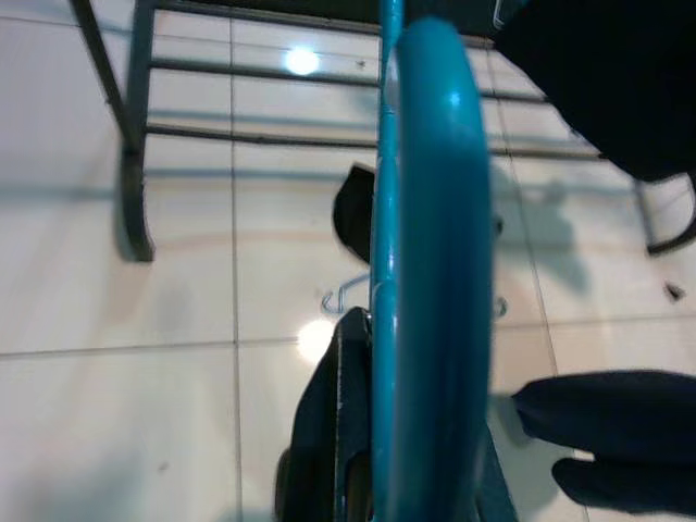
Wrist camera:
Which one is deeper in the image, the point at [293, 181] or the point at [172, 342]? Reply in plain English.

That's the point at [293, 181].

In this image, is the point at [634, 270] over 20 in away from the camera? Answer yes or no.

yes

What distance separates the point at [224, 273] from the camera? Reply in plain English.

It's roughly 28.3 in from the lens.

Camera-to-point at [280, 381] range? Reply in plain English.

It's 27.1 in away.

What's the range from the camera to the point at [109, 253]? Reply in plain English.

The point at [109, 253] sits about 26.7 in away.

